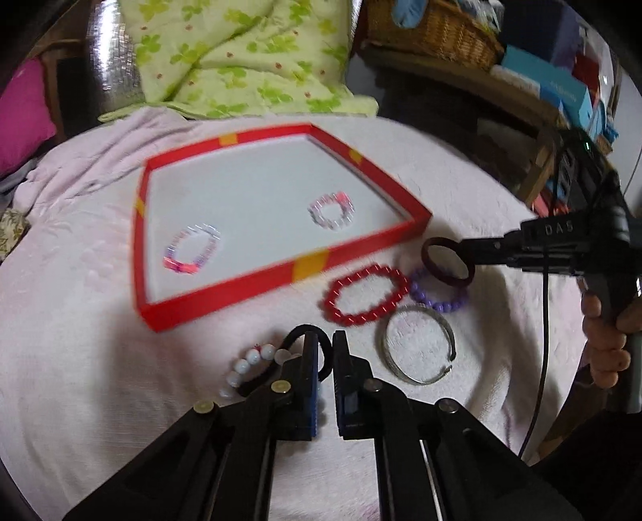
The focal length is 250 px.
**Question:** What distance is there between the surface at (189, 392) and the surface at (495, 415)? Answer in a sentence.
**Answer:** The surface at (189, 392) and the surface at (495, 415) sit about 213 mm from each other.

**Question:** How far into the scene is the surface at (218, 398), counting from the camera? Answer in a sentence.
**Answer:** Measured from the camera, the surface at (218, 398) is 126 mm away.

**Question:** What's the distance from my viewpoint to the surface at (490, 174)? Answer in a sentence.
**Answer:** In camera coordinates, the surface at (490, 174) has a depth of 673 mm.

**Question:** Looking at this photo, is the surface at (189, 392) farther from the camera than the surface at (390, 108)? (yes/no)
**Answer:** no

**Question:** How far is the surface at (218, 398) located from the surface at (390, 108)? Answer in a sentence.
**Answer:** The Euclidean distance from the surface at (218, 398) to the surface at (390, 108) measures 1226 mm.

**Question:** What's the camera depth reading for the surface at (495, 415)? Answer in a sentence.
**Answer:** The surface at (495, 415) sits 126 mm from the camera.

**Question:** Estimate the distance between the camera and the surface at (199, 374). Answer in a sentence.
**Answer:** The camera sees the surface at (199, 374) at a depth of 133 mm.

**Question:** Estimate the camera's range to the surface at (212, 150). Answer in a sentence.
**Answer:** The surface at (212, 150) lies at roughly 300 mm from the camera.

